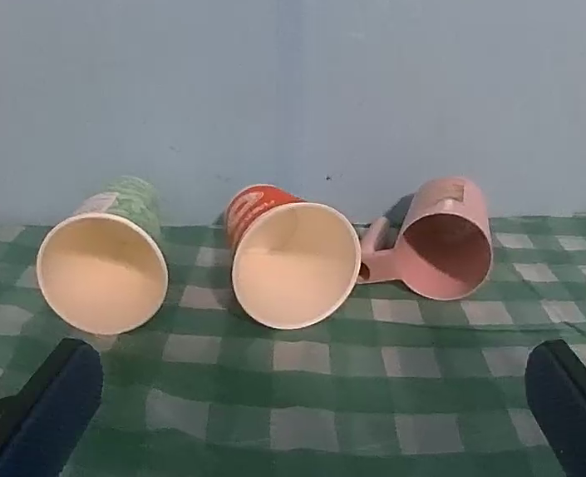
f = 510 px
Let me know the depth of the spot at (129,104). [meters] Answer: The spot at (129,104) lies at roughly 0.413 m from the camera.
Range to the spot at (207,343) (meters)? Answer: Seen from the camera, the spot at (207,343) lies at a depth of 0.328 m.
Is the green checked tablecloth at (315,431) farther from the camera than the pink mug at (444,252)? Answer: No.
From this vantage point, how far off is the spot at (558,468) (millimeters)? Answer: In this image, the depth of the spot at (558,468) is roughly 236 mm.
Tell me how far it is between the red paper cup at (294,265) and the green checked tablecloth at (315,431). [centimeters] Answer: A straight line from the red paper cup at (294,265) to the green checked tablecloth at (315,431) would be 14.1 cm long.
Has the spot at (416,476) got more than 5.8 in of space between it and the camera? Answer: Yes.
